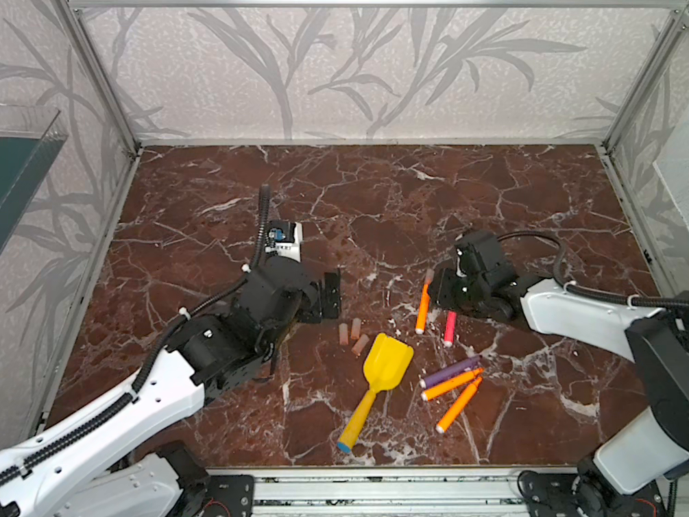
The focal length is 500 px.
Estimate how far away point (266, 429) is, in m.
0.824
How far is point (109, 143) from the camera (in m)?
1.196
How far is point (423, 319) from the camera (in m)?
0.938
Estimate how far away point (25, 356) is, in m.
0.885
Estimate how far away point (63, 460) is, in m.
0.432
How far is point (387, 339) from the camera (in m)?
0.904
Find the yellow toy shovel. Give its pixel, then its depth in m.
(387, 363), 0.882 m
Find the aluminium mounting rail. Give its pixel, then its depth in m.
(284, 500), 0.768 m
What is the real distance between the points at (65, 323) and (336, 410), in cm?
56.9
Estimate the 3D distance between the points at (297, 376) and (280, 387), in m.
0.033
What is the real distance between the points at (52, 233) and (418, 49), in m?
0.826
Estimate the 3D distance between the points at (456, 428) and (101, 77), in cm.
98.5
